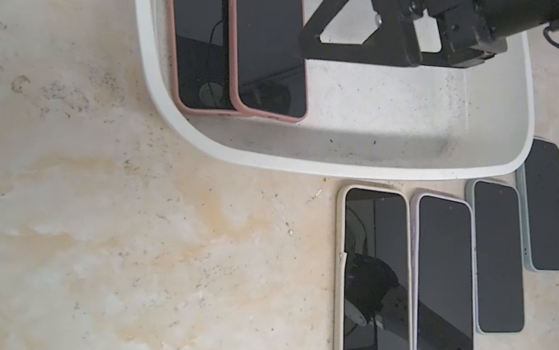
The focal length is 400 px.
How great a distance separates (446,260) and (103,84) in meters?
0.337

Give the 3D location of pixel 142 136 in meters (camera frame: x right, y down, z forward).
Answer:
(-0.100, -0.027, 0.296)

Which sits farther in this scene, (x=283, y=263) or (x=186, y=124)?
(x=283, y=263)

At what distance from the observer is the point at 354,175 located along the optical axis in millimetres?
273

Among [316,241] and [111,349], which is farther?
[316,241]

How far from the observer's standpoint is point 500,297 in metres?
0.412

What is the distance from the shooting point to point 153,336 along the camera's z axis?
28.4cm

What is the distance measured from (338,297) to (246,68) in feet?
0.629

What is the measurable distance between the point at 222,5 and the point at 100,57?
0.101 m

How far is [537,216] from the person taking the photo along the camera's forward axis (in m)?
0.451

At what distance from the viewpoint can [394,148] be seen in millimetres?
387

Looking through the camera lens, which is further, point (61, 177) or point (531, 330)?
point (531, 330)

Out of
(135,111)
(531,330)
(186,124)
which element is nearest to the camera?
(186,124)

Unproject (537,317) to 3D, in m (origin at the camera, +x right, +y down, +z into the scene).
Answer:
(0.285, 0.146, 0.440)

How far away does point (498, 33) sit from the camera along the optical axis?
209 millimetres

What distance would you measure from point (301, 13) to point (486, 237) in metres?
0.285

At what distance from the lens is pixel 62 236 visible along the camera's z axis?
0.268 m

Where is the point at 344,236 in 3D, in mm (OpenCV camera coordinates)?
(57, 49, 347)

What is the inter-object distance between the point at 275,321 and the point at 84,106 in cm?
20.6

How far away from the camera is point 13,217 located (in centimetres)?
25.9

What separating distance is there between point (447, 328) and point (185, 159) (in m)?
0.282

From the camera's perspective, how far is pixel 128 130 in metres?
0.292

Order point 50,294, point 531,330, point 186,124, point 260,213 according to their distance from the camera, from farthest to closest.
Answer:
1. point 531,330
2. point 260,213
3. point 50,294
4. point 186,124
